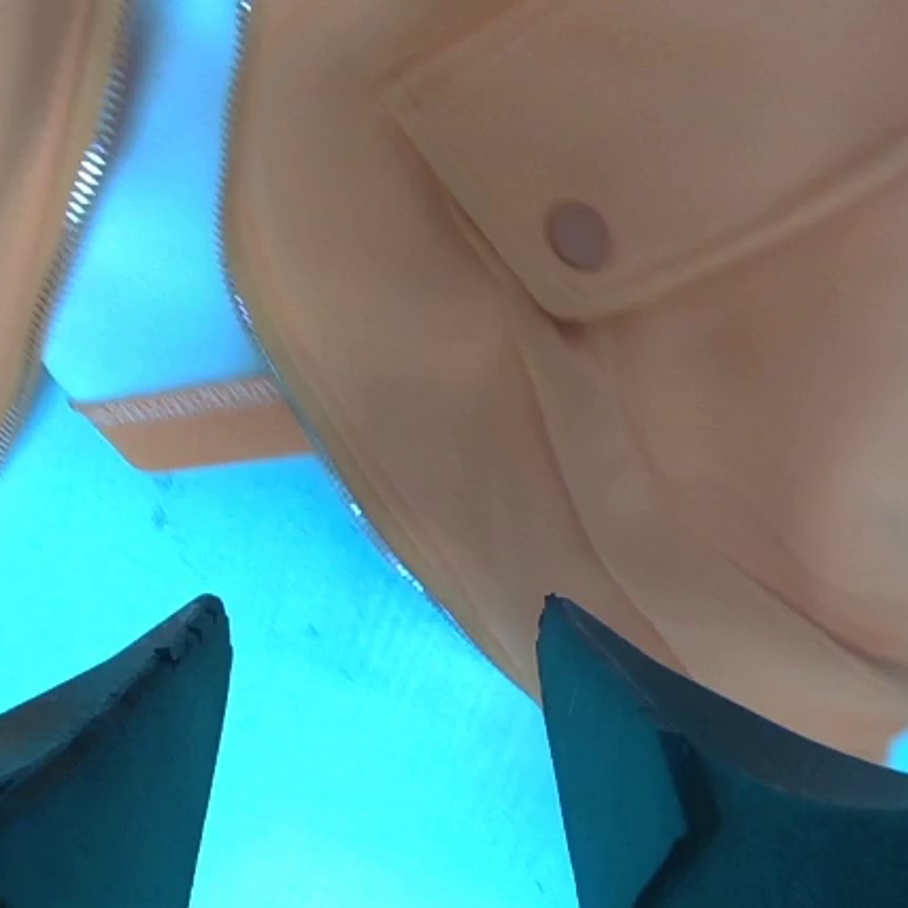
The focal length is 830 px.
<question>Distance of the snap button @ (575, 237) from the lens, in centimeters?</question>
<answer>19.4 cm from the camera.</answer>
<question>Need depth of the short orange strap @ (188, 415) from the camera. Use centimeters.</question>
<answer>22.3 cm, roughly.</answer>
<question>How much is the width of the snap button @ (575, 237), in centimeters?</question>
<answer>1.7 cm</answer>
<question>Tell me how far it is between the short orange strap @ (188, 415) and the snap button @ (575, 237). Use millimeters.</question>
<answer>About 109 mm, straight-line.</answer>
